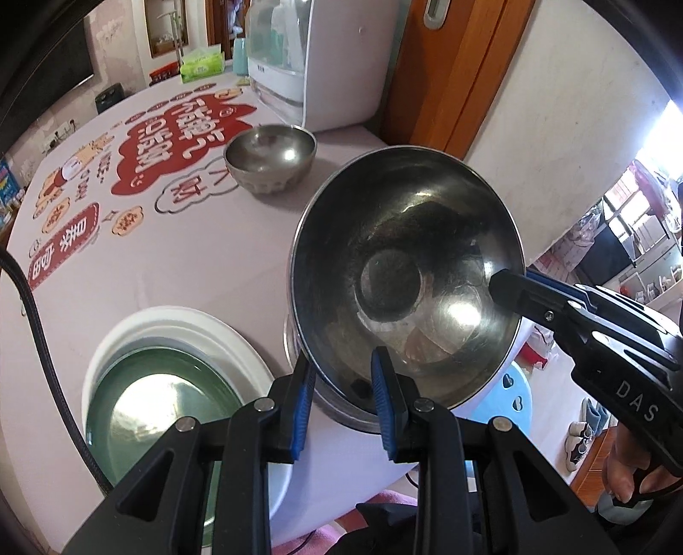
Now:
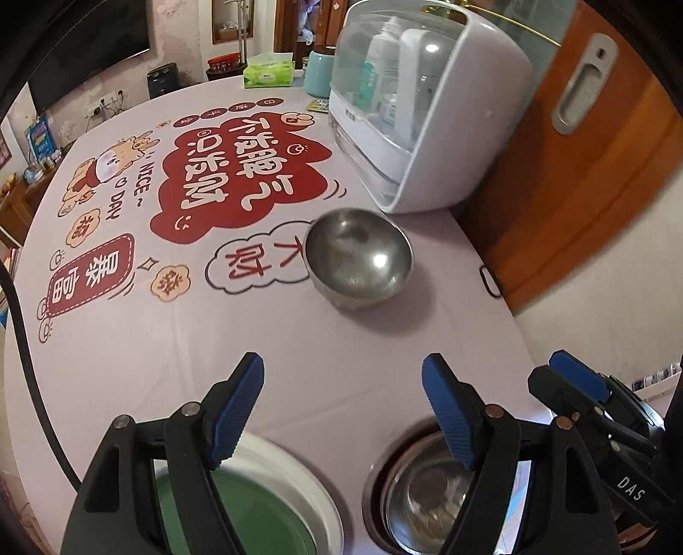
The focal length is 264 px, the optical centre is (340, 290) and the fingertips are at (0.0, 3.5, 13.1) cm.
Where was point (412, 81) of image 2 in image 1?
[295, 26]
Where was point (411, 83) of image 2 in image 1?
[294, 27]
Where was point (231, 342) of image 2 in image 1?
[174, 245]
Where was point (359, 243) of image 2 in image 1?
[270, 146]
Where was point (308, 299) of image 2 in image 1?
[237, 201]
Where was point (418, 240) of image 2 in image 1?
[332, 147]
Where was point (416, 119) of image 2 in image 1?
[303, 50]
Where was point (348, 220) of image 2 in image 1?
[260, 133]
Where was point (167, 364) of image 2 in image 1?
[125, 278]
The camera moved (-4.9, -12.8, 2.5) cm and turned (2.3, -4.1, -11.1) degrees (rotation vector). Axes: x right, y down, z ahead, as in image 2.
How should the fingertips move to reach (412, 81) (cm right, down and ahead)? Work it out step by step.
In image 1: (295, 26)
Lens distortion: too large to triangulate
Estimated depth ≈ 19.4 cm
Right of the camera ≈ 7.2 cm
Down from the camera ≈ -20.8 cm
Offset = (right, down, depth) - fingertips = (7.2, -20.8, 19.4) - (0.0, 3.5, 13.1) = (7.2, -24.3, 6.3) cm
Between the fingers? no
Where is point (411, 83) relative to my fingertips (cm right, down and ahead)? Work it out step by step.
In image 1: (294, 27)
Lens distortion: too large to triangulate
Estimated depth ≈ 19.6 cm
Right of the camera ≈ 7.2 cm
Down from the camera ≈ -20.8 cm
Offset = (right, down, depth) - fingertips = (7.2, -20.8, 19.6) - (0.0, 3.5, 13.1) = (7.2, -24.3, 6.5) cm
Between the fingers? no
